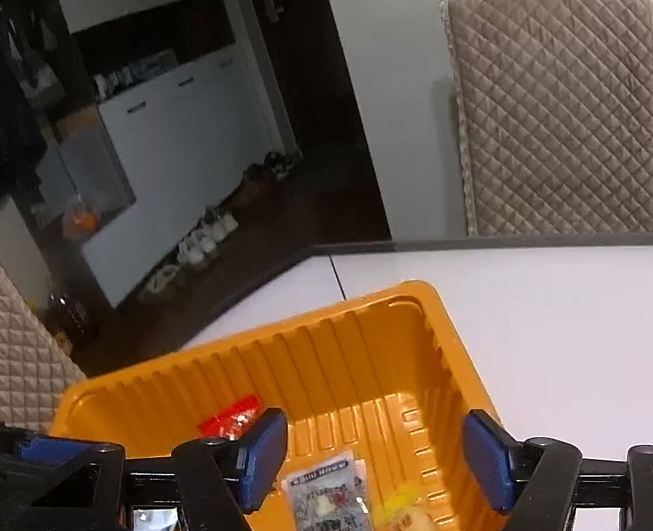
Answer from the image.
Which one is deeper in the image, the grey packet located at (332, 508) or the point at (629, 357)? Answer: point at (629, 357)
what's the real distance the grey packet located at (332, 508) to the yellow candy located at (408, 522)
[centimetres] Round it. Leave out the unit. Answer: 4
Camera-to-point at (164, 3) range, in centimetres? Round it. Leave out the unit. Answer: 225
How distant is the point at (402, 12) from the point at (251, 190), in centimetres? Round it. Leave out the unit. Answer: 182
